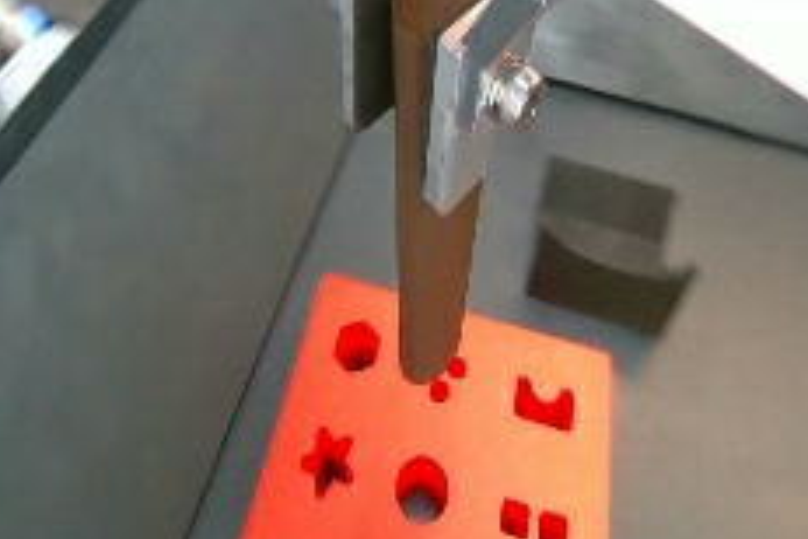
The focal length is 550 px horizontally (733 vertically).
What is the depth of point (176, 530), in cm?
39.7
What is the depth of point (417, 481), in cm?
39.9
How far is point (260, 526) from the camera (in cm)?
35.9
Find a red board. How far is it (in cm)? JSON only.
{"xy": [498, 463], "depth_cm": 37.4}
